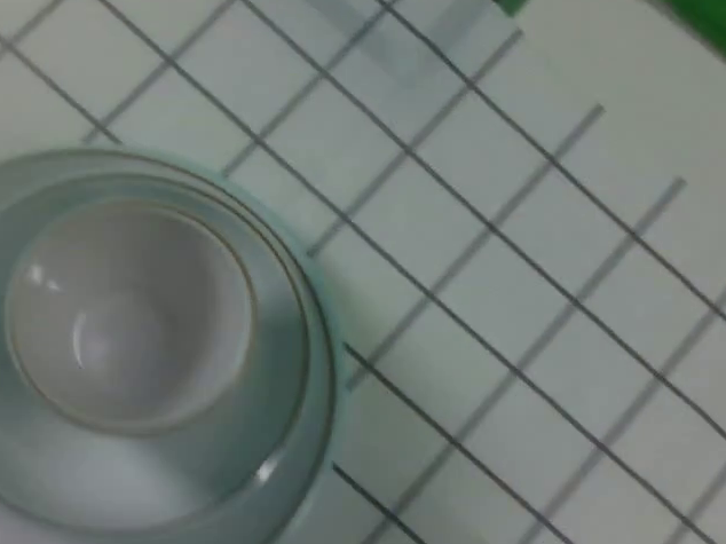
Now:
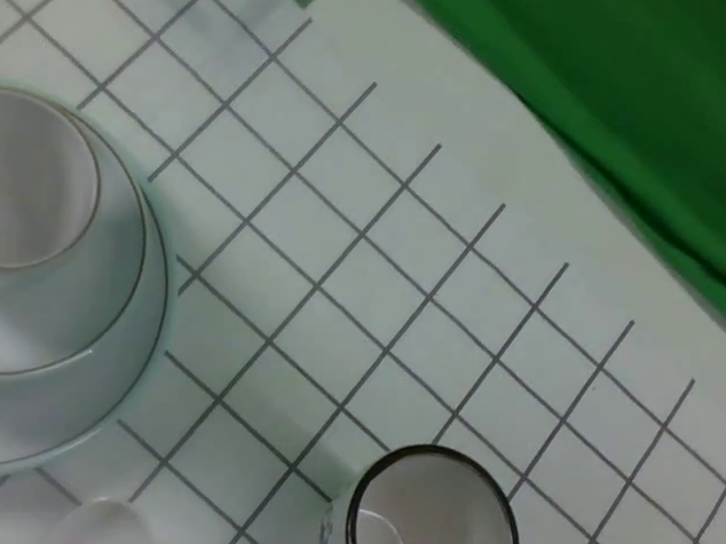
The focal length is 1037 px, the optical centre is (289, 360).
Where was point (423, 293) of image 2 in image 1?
[652, 373]
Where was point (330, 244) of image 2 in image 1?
[535, 317]
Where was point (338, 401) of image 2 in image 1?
[539, 512]
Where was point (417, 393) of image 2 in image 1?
[641, 499]
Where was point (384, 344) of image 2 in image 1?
[599, 439]
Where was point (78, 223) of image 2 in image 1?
[227, 363]
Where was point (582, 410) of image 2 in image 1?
out of view
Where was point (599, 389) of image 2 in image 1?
out of view
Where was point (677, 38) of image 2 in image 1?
out of view
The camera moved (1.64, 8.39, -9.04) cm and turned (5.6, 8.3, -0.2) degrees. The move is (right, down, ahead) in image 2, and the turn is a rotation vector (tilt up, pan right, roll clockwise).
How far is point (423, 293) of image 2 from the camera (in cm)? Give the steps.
In image 1: (652, 373)
Lens distortion: small
With the camera's turn undone = (652, 373) rotated by (-5.6, -8.3, 0.2) degrees = (492, 473)
Shift in y = 473 - 293 = 180 px
Pixels from centre = 473 - 360 = 113 px
Depth = (focal length × move down - pixels from centre × move ahead) / shift = (1037 × 8.39 - 113 × (-9.04)) / 180 = (8700.43 - (-1021.52)) / 180 = 9721.95 / 180 = 54.0 cm
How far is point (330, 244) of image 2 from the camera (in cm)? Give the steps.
In image 1: (535, 317)
Lens distortion: small
With the camera's turn undone = (535, 317) rotated by (-5.6, -8.3, 0.2) degrees = (381, 419)
Shift in y = 419 - 244 = 175 px
Pixels from centre = 419 - 360 = 59 px
Depth = (focal length × move down - pixels from centre × move ahead) / shift = (1037 × 8.39 - 59 × (-9.04)) / 175 = (8700.43 - (-533.36)) / 175 = 9233.79 / 175 = 52.8 cm
